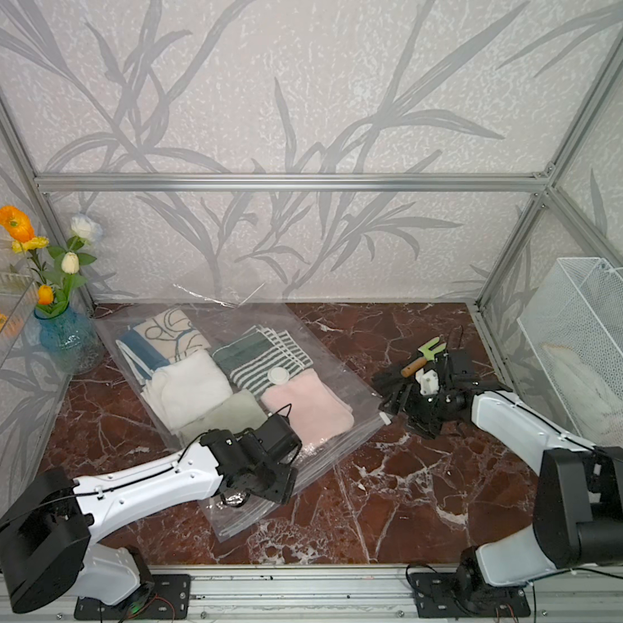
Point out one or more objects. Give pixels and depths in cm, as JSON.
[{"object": "blue glass vase", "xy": [69, 342], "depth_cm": 99.1}, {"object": "orange white artificial flowers", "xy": [65, 262], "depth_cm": 90.2}, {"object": "aluminium cage frame", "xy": [539, 179], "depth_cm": 95.2}, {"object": "white cloth in basket", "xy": [599, 411], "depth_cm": 74.6}]
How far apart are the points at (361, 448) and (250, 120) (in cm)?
75.7
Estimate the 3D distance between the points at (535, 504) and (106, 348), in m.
0.972
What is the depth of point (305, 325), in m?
1.168
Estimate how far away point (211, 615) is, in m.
0.744
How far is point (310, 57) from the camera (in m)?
0.795
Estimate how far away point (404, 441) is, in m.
0.954
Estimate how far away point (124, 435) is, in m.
0.961
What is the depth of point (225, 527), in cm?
80.0
